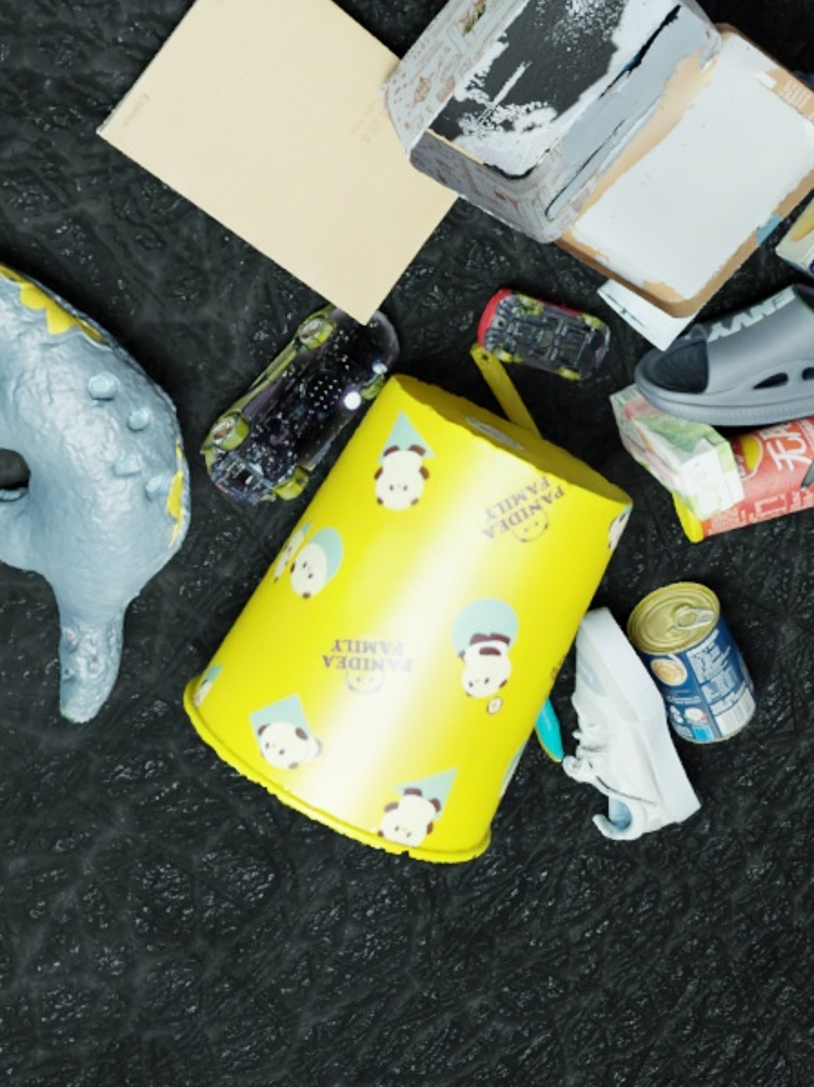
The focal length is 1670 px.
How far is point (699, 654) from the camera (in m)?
1.290
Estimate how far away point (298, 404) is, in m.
1.088
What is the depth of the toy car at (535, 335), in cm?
117.1
